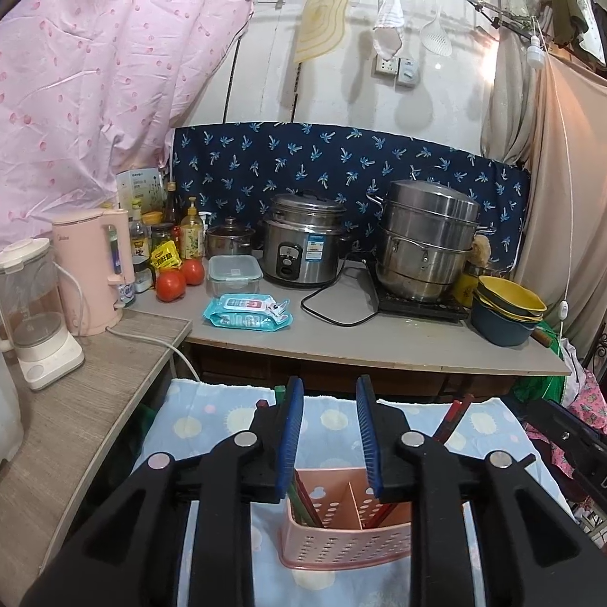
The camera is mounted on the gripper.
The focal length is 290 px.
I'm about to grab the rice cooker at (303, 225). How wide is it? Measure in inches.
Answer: 9.2
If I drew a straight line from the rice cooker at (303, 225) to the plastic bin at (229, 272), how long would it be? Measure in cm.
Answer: 24.3
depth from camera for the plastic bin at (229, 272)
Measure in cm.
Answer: 74.7
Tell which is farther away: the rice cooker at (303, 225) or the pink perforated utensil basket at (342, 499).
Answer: rice cooker
